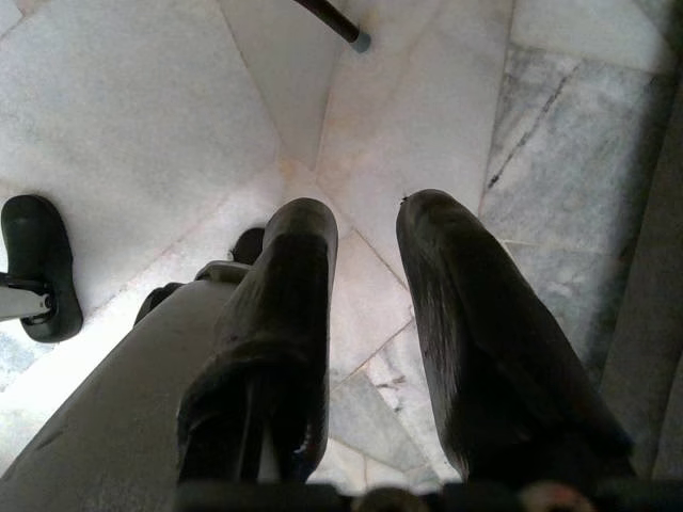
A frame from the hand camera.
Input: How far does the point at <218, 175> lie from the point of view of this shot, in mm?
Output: 583 mm.
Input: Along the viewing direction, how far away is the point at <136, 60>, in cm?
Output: 55.9 cm.
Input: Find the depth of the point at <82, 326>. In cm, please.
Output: 60.7 cm.
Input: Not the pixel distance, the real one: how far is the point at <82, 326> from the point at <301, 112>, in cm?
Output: 42.9 cm.
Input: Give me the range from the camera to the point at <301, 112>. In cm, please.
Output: 58.6 cm.
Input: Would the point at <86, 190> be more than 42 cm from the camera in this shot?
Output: Yes.
